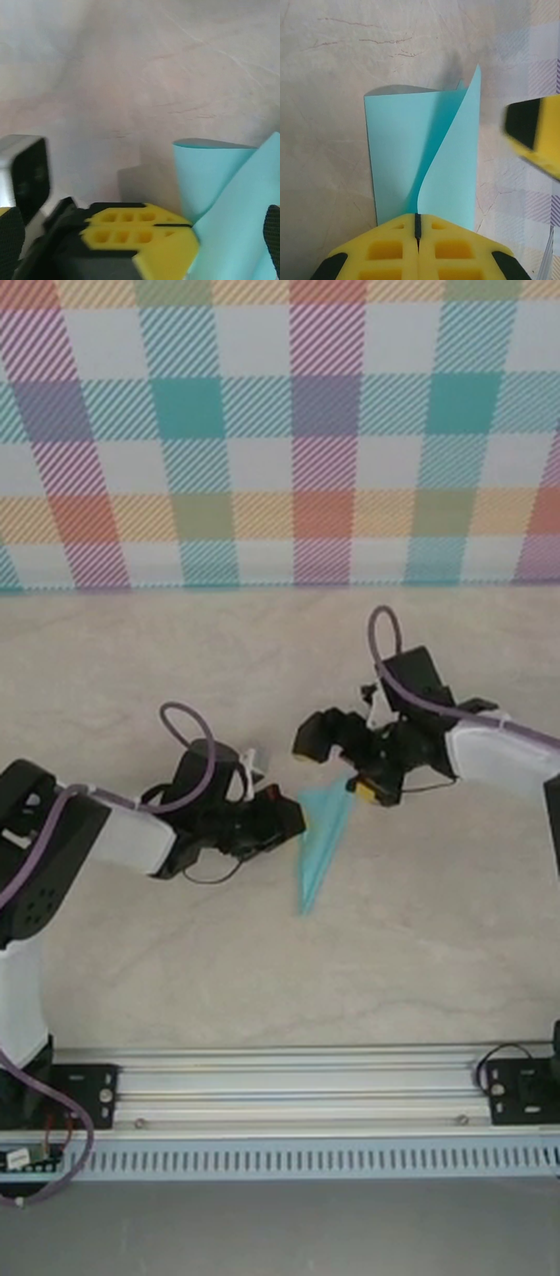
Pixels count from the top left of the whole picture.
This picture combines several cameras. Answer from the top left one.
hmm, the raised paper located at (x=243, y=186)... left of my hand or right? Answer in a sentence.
Relative to my fingers, the raised paper located at (x=243, y=186) is on my right.
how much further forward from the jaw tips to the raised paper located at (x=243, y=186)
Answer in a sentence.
In the gripper's forward direction, the gap from the tips to the raised paper located at (x=243, y=186) measures 0.034 meters.
